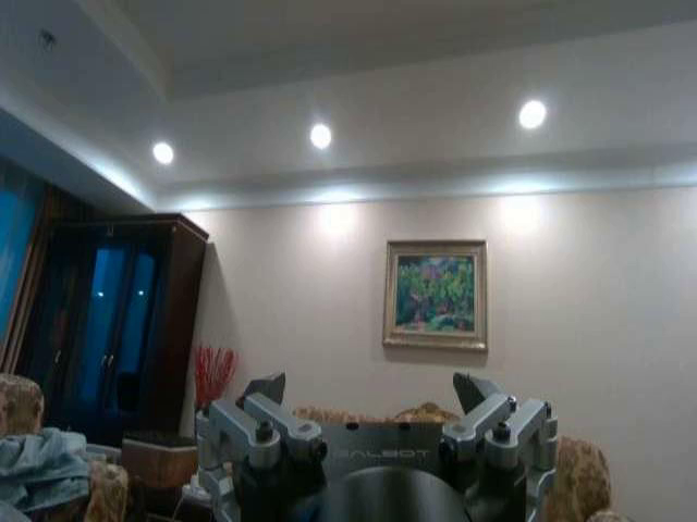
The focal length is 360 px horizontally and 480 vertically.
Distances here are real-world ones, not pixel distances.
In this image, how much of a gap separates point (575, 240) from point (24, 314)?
468.7 cm

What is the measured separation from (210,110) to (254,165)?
2.034 feet

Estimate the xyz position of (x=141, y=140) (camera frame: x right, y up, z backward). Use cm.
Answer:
(-179.6, 81.1, -300.5)

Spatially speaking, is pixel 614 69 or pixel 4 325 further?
pixel 4 325

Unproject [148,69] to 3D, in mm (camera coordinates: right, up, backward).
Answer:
(-1365, 1004, -2367)

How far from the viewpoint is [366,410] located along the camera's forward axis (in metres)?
2.601

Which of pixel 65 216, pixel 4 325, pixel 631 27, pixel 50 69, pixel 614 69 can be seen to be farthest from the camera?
pixel 65 216

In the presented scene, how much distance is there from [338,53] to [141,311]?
2239 millimetres

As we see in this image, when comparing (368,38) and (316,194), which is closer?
(368,38)

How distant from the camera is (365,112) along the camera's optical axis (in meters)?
2.472

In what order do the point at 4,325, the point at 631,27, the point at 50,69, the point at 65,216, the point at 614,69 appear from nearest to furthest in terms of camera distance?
the point at 631,27 → the point at 614,69 → the point at 50,69 → the point at 4,325 → the point at 65,216

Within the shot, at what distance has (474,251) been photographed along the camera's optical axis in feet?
8.792

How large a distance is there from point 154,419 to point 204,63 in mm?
2075

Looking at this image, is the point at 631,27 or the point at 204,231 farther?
the point at 204,231

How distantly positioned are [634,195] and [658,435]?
121.9 cm

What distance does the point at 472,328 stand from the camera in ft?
8.462

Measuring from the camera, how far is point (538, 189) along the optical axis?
2675mm

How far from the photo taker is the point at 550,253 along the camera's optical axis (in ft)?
8.363

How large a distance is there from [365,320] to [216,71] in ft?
5.722

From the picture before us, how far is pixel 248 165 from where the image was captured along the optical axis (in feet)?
10.425

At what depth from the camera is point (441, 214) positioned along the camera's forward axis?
283.8 cm

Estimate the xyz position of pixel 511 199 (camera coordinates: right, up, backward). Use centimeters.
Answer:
(124.0, 39.1, -271.4)

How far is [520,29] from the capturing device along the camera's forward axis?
193.3 cm
